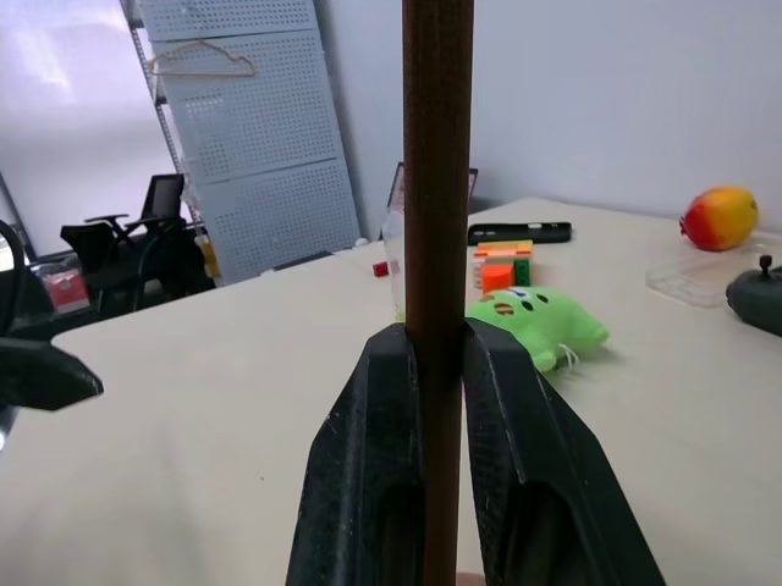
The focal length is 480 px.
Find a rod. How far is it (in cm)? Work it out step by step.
Pixel: (439, 183)
Edges: (406, 293), (464, 293)
Size in pixels = 464 - 406 = 58 px
Physical size ≈ 1.1 cm
Distance from the camera = focal length · physical size / size in pixels = 480 · 1.1 / 58 = 9.1 cm
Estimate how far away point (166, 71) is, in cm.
126.0
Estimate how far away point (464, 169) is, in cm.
8.6
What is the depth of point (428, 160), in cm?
8.4
